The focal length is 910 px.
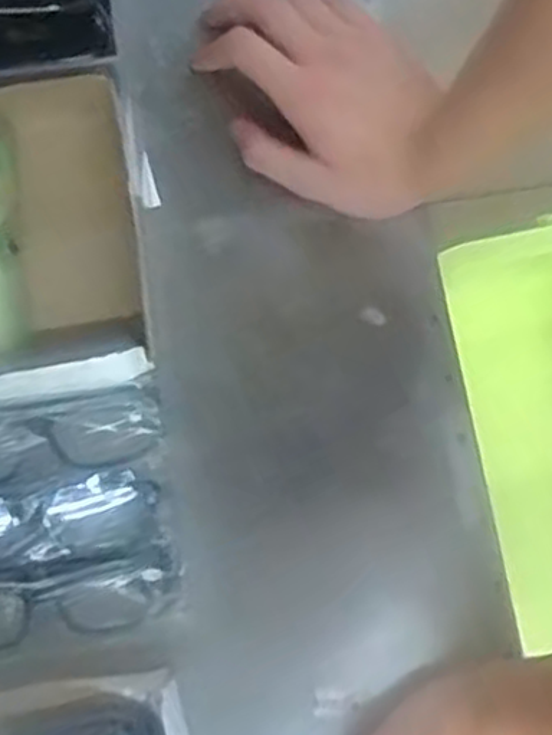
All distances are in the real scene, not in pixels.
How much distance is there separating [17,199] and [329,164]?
0.18 m

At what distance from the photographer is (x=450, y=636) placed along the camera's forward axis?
0.50 meters

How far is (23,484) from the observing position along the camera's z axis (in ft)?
1.54

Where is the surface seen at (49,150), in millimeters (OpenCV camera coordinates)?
(-131, -127, 522)

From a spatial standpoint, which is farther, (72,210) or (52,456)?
(72,210)

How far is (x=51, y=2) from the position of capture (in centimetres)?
46.0

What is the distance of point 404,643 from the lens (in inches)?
19.61

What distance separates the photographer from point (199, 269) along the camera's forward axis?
521mm

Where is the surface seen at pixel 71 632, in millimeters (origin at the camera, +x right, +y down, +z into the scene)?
(-105, 135, 475)

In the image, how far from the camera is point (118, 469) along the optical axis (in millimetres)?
486

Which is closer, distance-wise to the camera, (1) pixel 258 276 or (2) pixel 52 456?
(2) pixel 52 456

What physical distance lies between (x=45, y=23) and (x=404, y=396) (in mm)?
278

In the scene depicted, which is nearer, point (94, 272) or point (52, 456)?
point (52, 456)

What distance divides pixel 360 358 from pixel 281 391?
0.159 ft

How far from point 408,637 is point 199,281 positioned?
0.744 ft

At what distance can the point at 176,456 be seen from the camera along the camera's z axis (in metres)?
0.50

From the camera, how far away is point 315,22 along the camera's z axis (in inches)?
20.36

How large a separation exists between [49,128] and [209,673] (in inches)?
12.34

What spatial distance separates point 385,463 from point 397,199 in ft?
0.49

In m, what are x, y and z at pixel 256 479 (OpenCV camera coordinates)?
(-0.011, 0.061, 0.504)

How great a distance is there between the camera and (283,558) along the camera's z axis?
0.50 meters
